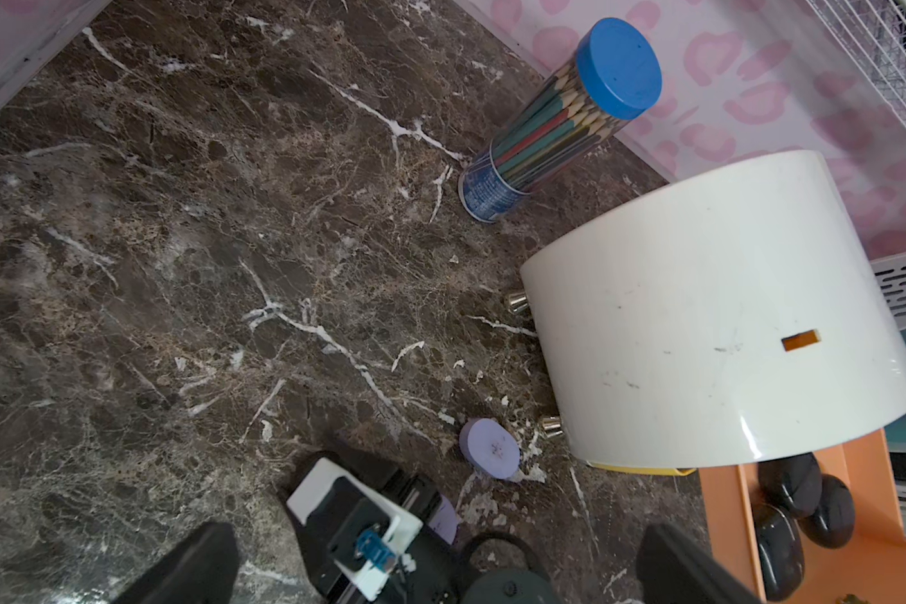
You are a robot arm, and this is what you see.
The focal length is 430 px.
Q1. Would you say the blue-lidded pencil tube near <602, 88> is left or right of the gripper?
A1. From what I can see, right.

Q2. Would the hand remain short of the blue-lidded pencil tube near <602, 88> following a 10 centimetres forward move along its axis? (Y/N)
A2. Y

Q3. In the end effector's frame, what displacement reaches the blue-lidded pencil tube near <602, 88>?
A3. Shift 11.3 centimetres right, 7.6 centimetres up and 26.2 centimetres forward.

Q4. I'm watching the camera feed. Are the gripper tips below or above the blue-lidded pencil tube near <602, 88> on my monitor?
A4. The gripper tips appear below the blue-lidded pencil tube near <602, 88> in the photo.

